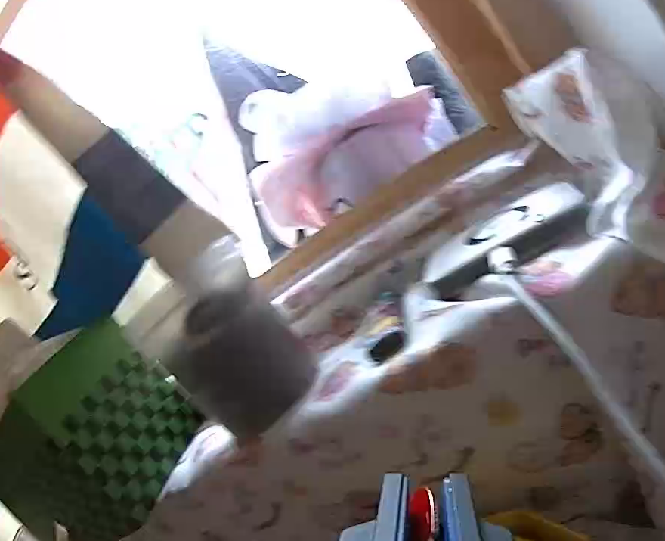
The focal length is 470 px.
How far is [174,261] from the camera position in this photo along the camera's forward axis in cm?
26.7

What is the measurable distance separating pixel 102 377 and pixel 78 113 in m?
0.203

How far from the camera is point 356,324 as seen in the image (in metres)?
0.326

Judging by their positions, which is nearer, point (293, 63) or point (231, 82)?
point (293, 63)

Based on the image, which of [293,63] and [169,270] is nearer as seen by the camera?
[169,270]

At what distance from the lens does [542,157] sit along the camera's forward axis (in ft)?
0.919

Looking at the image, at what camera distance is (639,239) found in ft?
0.547

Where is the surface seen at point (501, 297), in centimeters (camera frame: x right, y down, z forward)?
(7.8, 1.1, 20.5)

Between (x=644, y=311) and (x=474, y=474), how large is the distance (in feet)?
0.405

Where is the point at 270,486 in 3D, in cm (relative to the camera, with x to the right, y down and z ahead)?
(-4.2, 12.9, 26.1)

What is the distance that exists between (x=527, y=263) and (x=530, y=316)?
3.1cm

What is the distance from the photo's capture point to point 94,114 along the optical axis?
0.765 feet

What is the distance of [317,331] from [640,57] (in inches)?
11.00

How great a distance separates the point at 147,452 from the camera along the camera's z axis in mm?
326

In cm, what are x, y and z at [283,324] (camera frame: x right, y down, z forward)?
(-3.1, 3.4, 29.2)

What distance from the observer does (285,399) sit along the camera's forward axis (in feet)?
0.895

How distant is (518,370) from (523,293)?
43 mm

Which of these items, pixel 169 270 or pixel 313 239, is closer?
pixel 169 270

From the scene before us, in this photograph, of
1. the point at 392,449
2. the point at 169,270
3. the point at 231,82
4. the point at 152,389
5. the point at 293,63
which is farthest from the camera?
the point at 231,82

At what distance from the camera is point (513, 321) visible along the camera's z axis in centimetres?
19.7

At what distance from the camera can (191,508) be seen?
288 millimetres

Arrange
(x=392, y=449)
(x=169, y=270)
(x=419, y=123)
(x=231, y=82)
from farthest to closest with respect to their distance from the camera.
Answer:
(x=231, y=82)
(x=419, y=123)
(x=169, y=270)
(x=392, y=449)

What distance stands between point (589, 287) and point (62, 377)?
1.134 ft
